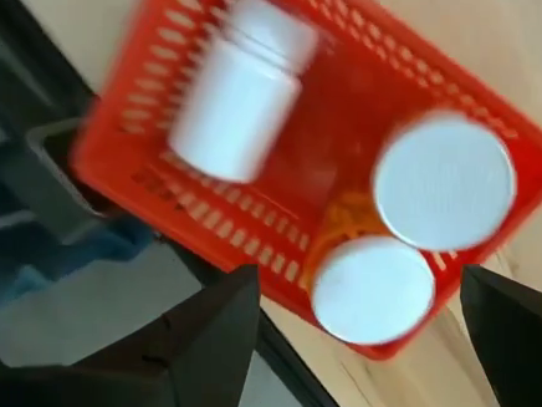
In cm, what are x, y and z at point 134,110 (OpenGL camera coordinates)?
(-5.2, 3.6, -16.7)

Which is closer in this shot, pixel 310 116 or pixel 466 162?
pixel 466 162

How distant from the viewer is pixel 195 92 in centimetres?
16.3

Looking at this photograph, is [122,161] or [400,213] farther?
[122,161]

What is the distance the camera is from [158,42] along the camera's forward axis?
155 mm

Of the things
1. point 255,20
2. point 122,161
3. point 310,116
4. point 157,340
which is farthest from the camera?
point 310,116

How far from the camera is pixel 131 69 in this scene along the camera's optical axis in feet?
0.505

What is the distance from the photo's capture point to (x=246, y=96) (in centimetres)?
15.9

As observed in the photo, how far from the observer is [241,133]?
16.6 centimetres

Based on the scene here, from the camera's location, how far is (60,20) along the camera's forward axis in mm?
211

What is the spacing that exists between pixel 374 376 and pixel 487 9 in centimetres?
21.1

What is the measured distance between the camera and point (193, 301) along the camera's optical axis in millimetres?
85

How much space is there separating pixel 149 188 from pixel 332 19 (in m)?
0.099

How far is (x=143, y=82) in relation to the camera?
0.162m

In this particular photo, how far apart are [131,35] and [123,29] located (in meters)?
0.068

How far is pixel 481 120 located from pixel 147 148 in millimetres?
135

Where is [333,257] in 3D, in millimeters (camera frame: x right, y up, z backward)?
(23, -19, -143)

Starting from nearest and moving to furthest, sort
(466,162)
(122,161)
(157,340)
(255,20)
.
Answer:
1. (157,340)
2. (466,162)
3. (255,20)
4. (122,161)

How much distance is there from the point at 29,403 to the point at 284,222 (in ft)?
0.555

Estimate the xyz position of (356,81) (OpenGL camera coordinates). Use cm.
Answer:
(4.0, 5.7, -18.6)

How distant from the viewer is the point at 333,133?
0.647 ft

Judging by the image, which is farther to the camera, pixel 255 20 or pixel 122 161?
pixel 122 161

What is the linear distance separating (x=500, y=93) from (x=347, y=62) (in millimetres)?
72
